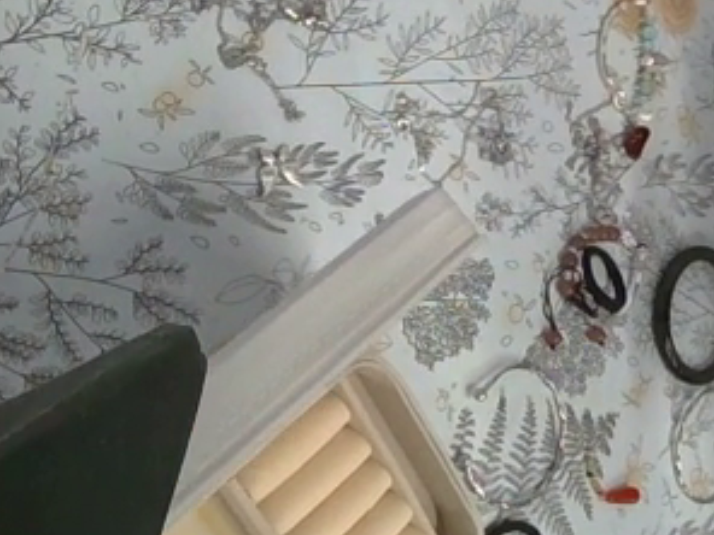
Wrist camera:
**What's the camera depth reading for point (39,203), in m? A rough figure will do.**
0.31 m

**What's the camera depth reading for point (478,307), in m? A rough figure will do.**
0.42 m

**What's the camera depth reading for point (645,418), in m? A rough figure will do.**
0.48 m

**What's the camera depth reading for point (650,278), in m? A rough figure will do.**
0.48 m

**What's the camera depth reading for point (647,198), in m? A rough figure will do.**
0.48 m

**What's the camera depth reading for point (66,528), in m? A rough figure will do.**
0.11 m

